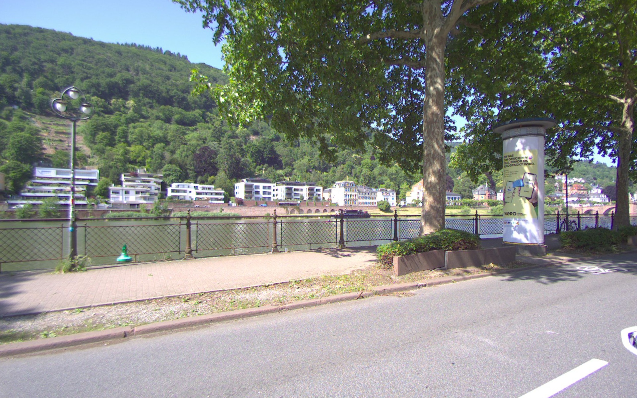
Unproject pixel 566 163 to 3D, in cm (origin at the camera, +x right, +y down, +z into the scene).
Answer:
(1586, -238, 2106)

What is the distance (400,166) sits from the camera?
54.7 feet

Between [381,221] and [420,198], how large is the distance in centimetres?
340

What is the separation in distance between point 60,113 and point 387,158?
47.5 ft

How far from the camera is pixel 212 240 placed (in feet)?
30.1

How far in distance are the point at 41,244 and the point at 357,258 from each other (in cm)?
742

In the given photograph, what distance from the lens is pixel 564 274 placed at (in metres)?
7.51

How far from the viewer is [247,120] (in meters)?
7.72

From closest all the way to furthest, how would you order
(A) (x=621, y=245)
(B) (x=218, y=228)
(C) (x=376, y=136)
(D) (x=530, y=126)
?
(B) (x=218, y=228)
(D) (x=530, y=126)
(A) (x=621, y=245)
(C) (x=376, y=136)

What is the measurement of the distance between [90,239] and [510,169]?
1241 centimetres

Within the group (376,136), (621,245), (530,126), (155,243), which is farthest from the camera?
(376,136)

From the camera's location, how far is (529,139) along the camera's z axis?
1073 cm

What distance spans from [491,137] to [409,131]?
5148 mm

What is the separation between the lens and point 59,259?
715cm

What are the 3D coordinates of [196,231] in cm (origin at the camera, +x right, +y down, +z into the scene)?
(-340, 79, 894)

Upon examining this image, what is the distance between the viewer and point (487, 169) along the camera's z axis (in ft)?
63.2

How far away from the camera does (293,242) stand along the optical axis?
1042cm

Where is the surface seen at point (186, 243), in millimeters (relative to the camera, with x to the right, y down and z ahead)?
(-3586, 1093, 8749)

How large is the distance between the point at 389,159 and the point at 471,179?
8.44m

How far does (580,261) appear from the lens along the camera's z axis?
9315 millimetres

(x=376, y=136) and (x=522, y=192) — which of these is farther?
(x=376, y=136)

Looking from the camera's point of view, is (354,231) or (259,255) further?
(354,231)

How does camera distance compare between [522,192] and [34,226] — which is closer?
[34,226]
